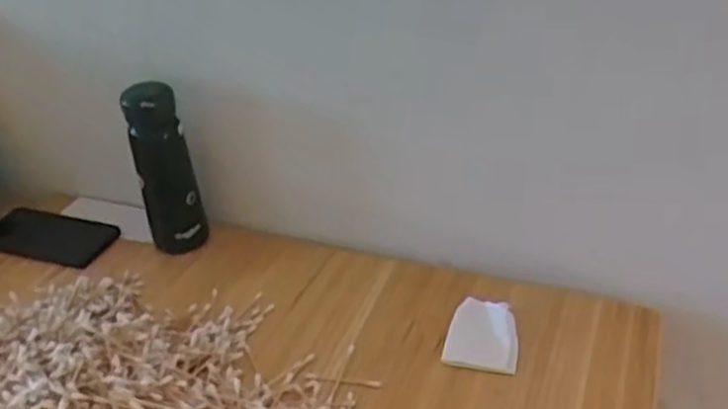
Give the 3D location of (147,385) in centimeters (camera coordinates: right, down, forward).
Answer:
(-17.3, 14.5, 57.7)

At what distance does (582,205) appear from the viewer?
0.622m

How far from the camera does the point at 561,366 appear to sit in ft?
2.036

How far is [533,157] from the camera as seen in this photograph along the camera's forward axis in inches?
22.80

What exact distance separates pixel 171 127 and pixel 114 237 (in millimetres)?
169

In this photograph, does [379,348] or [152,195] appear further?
[152,195]

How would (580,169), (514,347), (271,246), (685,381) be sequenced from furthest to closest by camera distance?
1. (271,246)
2. (685,381)
3. (514,347)
4. (580,169)

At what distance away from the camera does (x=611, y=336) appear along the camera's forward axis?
0.631 m

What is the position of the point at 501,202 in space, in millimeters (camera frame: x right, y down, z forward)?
(125, -2, 656)

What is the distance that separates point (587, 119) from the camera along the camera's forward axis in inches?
19.77

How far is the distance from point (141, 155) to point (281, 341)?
9.83 inches

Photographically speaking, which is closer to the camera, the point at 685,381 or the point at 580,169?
the point at 580,169

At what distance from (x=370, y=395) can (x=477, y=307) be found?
0.440ft

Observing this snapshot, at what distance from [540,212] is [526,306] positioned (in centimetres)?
9.1

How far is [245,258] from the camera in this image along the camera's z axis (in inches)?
31.90

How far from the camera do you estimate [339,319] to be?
2.283 feet

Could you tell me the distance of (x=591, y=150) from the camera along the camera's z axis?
21.40 inches

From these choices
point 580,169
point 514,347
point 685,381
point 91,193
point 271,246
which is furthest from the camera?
point 91,193

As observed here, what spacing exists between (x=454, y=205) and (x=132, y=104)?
33.9 cm

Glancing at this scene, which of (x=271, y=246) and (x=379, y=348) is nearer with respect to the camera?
(x=379, y=348)

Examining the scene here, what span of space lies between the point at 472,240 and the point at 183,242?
31.7 cm

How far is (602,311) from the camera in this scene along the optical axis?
25.81 inches

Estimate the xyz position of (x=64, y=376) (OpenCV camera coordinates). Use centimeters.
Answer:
(-23.7, 13.7, 57.3)
